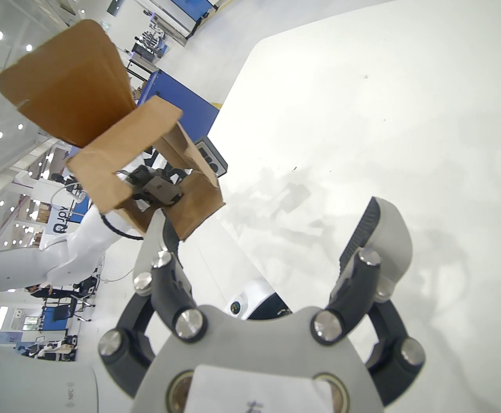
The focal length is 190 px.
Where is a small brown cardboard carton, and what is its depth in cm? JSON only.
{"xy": [72, 86], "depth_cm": 11.2}
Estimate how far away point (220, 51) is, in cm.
303.4
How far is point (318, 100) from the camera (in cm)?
39.5
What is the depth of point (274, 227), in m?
0.370
